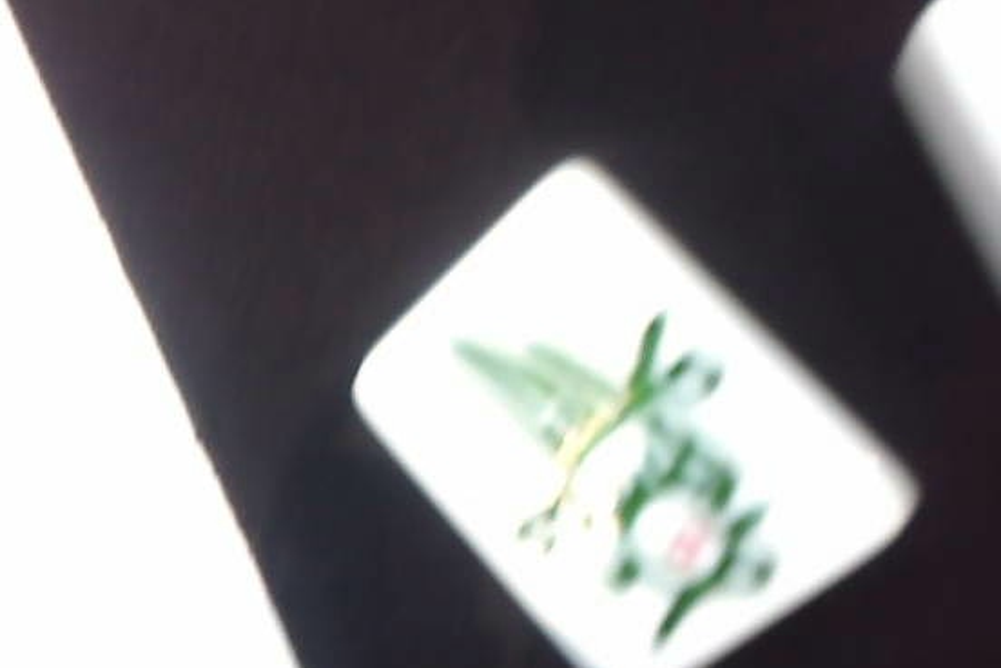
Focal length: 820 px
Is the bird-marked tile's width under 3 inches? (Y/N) Y.
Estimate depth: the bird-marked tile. The camera depth at the bird-marked tile is 2.8 inches.
